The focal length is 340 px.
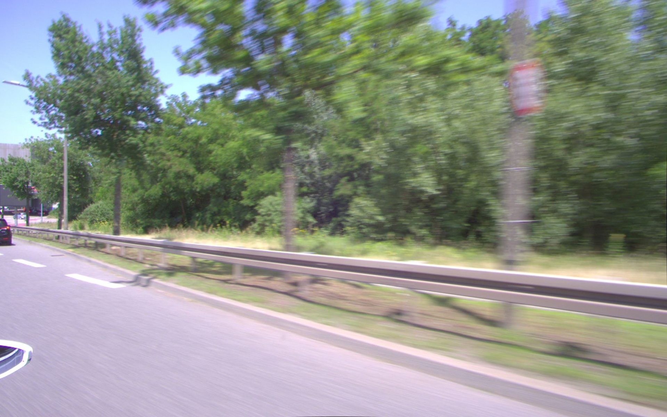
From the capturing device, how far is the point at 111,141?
14045mm

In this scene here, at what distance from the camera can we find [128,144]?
13.5m

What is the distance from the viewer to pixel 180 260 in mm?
11047

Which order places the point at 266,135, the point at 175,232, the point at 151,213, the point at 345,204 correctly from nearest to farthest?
the point at 266,135, the point at 345,204, the point at 175,232, the point at 151,213

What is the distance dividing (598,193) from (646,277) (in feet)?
18.5

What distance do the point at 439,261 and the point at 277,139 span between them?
5.07 metres

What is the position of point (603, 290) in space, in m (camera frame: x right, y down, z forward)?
(4.73, 1.28, 5.99)

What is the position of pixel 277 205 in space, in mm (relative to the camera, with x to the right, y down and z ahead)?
(-2927, -472, 17785)

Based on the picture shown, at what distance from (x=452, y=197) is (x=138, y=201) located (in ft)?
80.9

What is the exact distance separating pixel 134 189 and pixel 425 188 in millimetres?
20829

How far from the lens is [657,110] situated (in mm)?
8094

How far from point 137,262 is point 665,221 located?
15856mm

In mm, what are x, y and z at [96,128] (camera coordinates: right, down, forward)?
(-11326, -3935, 16239)

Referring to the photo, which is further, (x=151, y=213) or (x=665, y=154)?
(x=151, y=213)

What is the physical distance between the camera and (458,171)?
12426 millimetres

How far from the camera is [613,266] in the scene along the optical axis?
22.7 ft

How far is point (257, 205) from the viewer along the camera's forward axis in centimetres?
2161

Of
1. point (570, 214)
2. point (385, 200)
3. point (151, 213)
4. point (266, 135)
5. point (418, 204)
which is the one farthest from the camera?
point (151, 213)

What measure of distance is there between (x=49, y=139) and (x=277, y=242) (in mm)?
19188

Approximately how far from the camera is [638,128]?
328 inches

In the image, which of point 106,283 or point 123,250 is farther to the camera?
point 123,250

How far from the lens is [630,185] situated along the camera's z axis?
26.3 feet
